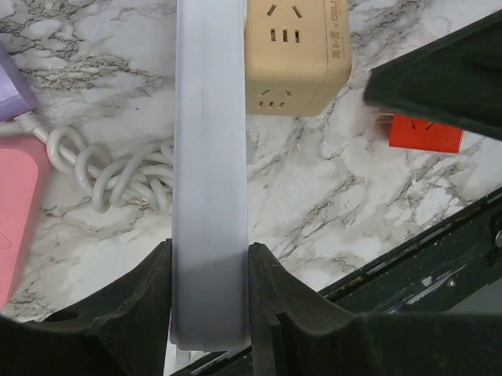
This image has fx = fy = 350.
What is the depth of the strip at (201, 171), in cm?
14.1
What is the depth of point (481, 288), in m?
0.515
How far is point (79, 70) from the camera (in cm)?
26.0
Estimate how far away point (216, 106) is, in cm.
14.5
